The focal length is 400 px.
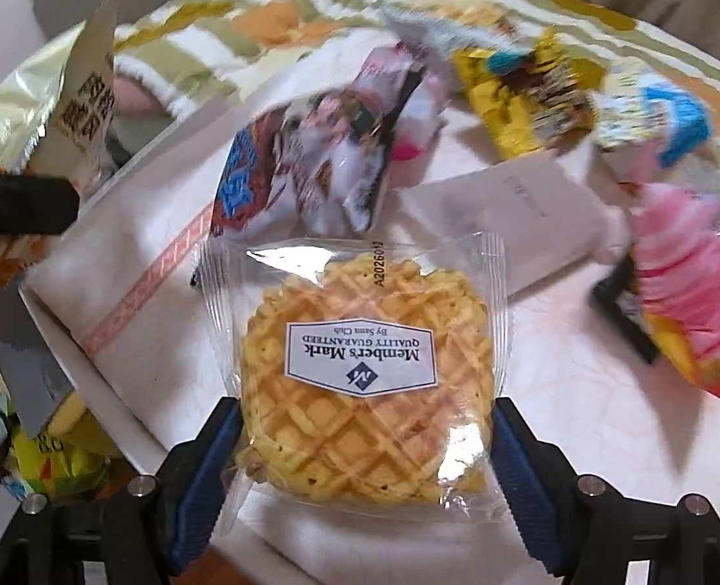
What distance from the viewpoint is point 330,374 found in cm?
10.3

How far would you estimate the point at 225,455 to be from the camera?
89 millimetres

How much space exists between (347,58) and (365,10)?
2.262 feet

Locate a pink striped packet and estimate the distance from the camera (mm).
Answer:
(694, 294), 113 mm

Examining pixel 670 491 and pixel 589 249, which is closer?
pixel 670 491

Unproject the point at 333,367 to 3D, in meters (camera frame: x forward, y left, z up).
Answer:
(0.104, 0.007, -0.020)

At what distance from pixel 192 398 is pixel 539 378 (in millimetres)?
167

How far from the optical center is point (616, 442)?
14.8cm

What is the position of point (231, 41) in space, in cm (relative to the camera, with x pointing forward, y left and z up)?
(65.7, 25.7, 50.3)

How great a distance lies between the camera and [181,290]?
216 mm

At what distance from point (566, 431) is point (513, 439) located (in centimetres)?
8.8

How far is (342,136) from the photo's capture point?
0.532ft

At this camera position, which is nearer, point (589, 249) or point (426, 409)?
point (426, 409)

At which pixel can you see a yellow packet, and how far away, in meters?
[524, 97], 0.216 meters

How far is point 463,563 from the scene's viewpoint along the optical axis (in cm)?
13.1

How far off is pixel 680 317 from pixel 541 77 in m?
0.169

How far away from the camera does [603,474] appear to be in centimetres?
14.1

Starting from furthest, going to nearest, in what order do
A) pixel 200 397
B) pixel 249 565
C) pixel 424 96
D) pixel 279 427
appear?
pixel 424 96 > pixel 200 397 > pixel 249 565 > pixel 279 427

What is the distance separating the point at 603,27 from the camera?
73.2 cm

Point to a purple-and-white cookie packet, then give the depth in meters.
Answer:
[322,163], 0.161 meters
